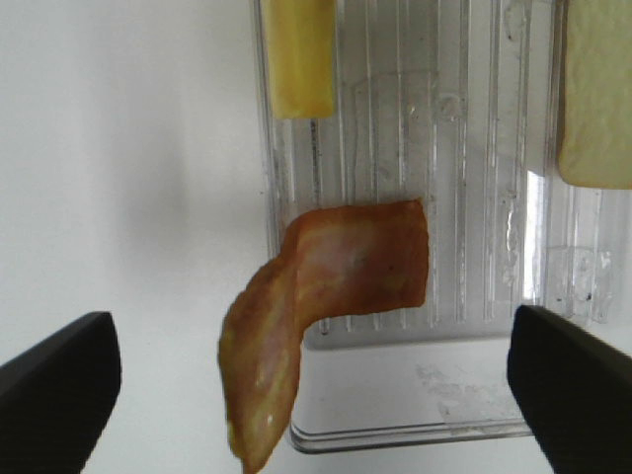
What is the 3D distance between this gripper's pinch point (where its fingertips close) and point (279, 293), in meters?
0.015

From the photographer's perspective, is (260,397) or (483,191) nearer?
(260,397)

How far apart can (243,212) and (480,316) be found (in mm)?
103

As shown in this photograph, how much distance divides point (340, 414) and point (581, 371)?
12.5 cm

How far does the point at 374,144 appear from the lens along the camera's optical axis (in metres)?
0.180

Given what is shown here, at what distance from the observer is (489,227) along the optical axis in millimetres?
189

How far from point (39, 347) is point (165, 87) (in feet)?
0.335

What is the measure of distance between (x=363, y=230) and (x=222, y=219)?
0.053 metres

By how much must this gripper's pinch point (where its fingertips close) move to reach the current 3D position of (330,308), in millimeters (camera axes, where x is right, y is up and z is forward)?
(6, -4, 63)

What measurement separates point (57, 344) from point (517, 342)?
102 millimetres

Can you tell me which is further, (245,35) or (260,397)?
(245,35)

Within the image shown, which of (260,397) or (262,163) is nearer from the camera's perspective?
(260,397)

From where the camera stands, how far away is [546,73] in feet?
0.587

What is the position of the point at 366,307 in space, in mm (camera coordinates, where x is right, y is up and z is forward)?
(20, -35, 187)

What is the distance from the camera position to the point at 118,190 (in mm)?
177

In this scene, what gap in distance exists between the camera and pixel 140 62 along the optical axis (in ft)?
0.554

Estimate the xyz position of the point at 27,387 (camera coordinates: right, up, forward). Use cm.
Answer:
(-4.9, -3.0, 8.4)

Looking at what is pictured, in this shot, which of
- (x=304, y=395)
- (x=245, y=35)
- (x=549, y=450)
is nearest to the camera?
(x=549, y=450)

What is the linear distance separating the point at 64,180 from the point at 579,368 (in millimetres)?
166

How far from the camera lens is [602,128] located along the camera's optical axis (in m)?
0.157

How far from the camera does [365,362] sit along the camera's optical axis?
0.197 m

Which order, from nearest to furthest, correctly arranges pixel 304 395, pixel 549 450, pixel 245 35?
1. pixel 549 450
2. pixel 245 35
3. pixel 304 395

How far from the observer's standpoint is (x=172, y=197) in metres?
0.179

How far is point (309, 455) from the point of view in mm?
203

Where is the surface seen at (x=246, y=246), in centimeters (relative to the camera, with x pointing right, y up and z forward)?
(-2.6, -1.2, 18.4)

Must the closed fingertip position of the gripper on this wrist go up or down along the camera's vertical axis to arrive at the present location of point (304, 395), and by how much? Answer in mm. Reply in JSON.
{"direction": "down", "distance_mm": 41}

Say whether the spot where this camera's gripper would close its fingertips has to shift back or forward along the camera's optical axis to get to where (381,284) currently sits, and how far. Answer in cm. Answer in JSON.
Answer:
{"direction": "forward", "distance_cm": 6.4}
